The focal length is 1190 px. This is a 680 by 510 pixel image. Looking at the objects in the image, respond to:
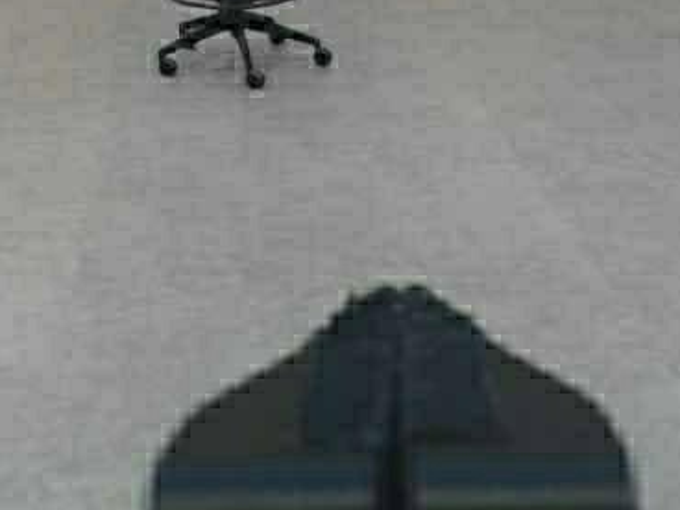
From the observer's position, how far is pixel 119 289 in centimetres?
268.1

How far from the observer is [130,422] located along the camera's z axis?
86.93 inches

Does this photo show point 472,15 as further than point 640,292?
Yes

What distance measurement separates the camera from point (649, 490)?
196.3 cm

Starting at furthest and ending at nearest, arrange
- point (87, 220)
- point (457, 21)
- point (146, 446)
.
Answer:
point (457, 21)
point (87, 220)
point (146, 446)

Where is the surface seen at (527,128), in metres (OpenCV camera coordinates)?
(0.563, -0.382, 3.584)

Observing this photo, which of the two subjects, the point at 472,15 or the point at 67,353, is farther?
the point at 472,15

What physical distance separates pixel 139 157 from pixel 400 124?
2.560ft

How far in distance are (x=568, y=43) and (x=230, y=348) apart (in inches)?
97.43

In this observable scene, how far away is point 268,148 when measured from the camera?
135.59 inches

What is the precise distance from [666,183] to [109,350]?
156.8 cm

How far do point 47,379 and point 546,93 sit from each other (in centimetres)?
211.3

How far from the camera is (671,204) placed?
120.56 inches

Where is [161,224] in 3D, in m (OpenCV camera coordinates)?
(-0.435, -0.075, 2.990)

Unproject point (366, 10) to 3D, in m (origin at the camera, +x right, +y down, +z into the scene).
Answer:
(0.108, -0.996, 4.880)

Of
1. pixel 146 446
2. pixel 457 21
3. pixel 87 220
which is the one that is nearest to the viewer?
pixel 146 446

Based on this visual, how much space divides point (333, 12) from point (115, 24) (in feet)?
2.798

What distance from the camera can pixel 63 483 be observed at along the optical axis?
2.053 m

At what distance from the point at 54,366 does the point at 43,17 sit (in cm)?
270.3

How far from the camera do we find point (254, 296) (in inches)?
103.69

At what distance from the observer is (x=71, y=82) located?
158.48 inches

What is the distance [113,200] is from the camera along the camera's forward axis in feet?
10.260

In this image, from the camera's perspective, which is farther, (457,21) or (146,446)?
(457,21)
